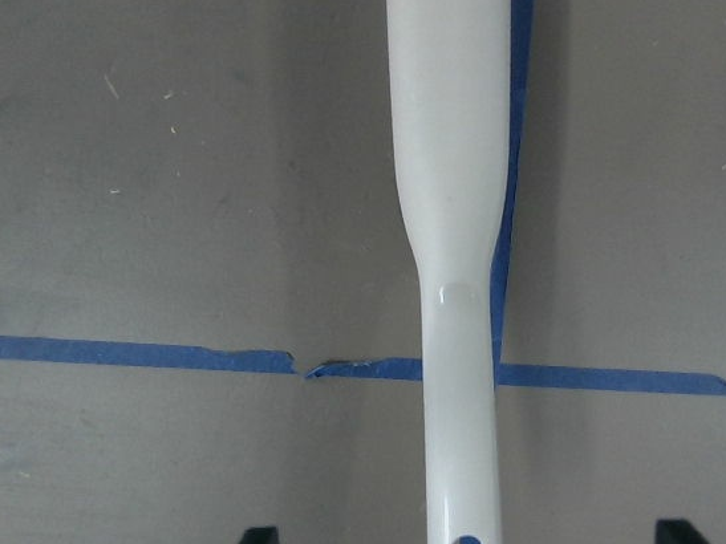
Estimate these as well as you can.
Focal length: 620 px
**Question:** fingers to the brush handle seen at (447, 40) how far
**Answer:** approximately 0.147 meters

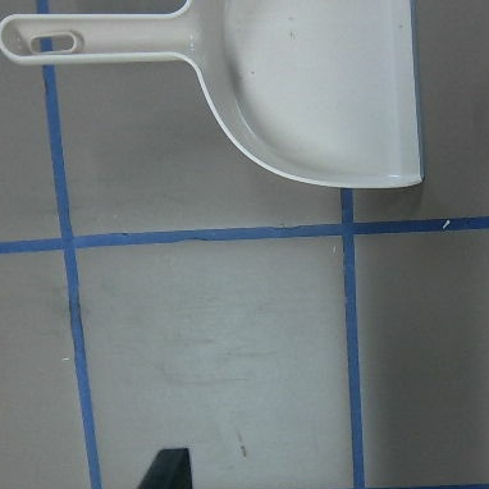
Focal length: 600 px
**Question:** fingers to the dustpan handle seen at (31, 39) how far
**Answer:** approximately 0.393 meters

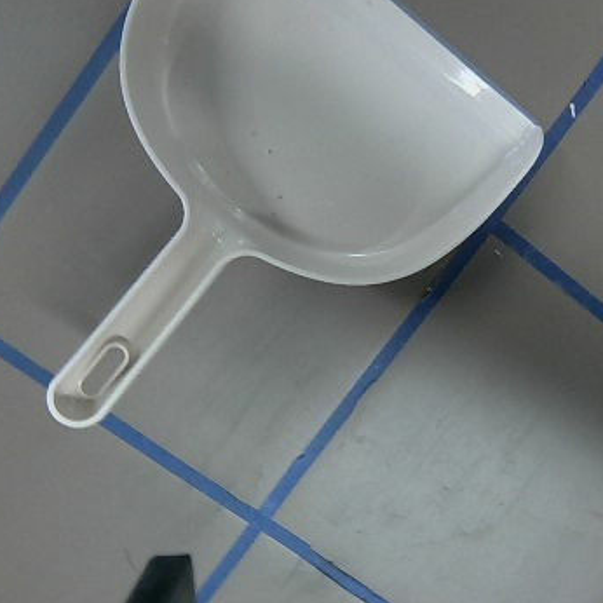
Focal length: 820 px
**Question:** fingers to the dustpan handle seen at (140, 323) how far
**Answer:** approximately 0.301 meters

